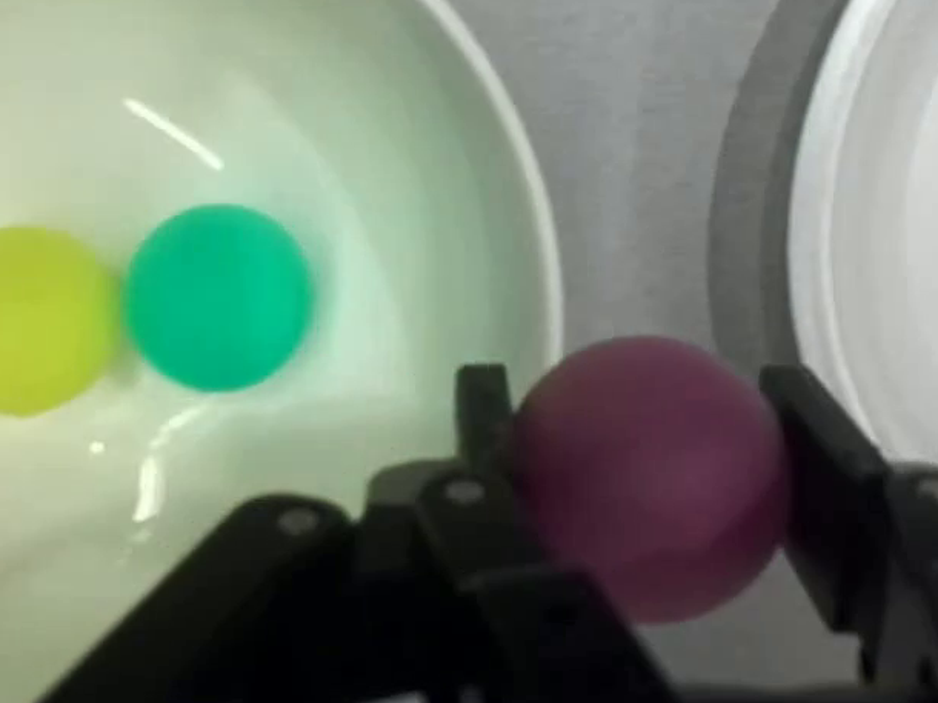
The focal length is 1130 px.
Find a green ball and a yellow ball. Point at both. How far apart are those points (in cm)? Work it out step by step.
Green ball: at (219, 296), depth: about 23.2 cm
Yellow ball: at (19, 320), depth: about 23.5 cm
Offset across the image: about 4.3 cm
Depth offset = 23.5 - 23.2 = 0.3 cm
Straight-line distance = sqrt(offset across the image^2 + depth offset^2) = sqrt(4.3^2 + 0.3^2) = 4.3 cm
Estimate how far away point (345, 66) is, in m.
0.226
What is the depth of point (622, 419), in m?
0.145
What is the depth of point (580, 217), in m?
0.271
